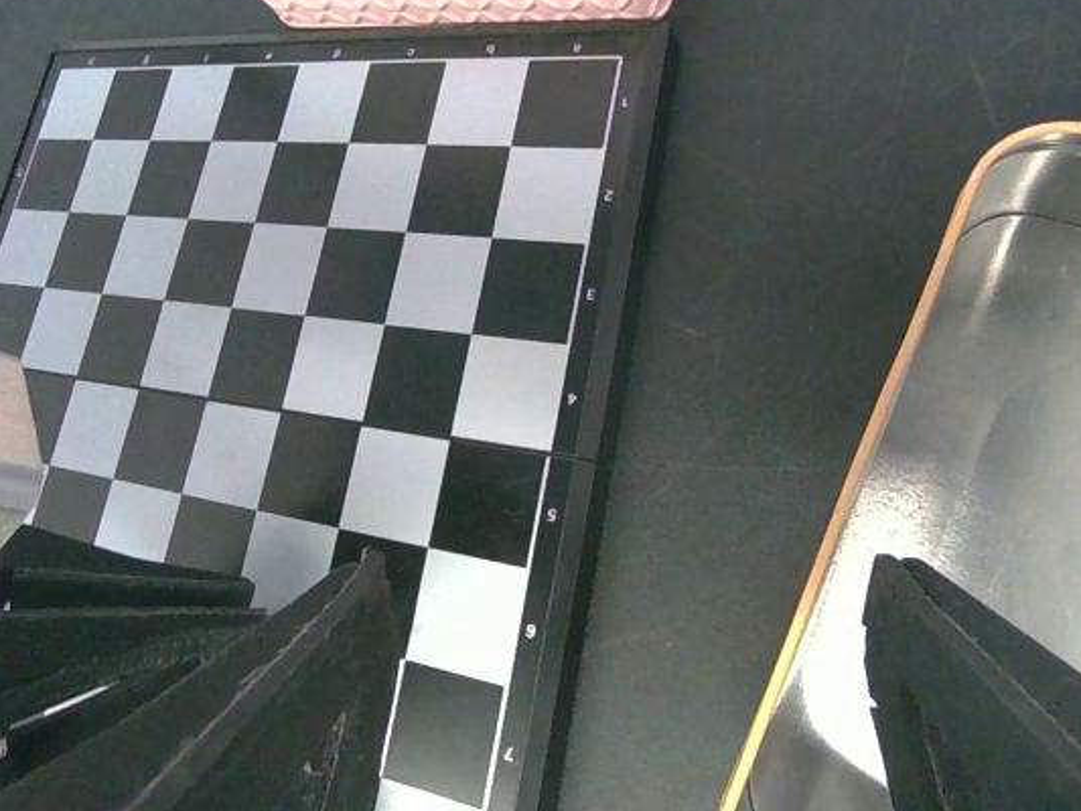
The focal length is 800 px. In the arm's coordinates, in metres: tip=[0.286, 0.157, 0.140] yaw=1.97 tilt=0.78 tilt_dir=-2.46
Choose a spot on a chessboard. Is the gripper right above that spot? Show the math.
Chessboard: pixel (301, 284)
Spot straight below the gripper: (755, 581)
Error right in the image ≈ -0.146 m
Error up in the image ≈ 0.095 m
Image right, in the arm's axes = (cos(yaw), sin(yaw)) = (cos(1.97), sin(1.97)) = (-0.389, 0.921)
Image up, in the arm's axes = (-sin(yaw), cos(yaw)) = (-0.921, -0.389)
Move = error right × image right + error up × image up = -0.146 × (-0.389, 0.921) + 0.095 × (-0.921, -0.389) = (-0.031, -0.171) m
Target = tip + move = (0.286, 0.157) + (-0.031, -0.171) = (0.255, -0.014) m
Distance to move = √((-0.031)² + (-0.171)²) = 0.174 m
Lined up (within 0.02 m)? 0.174 ≥ 0.02, so no
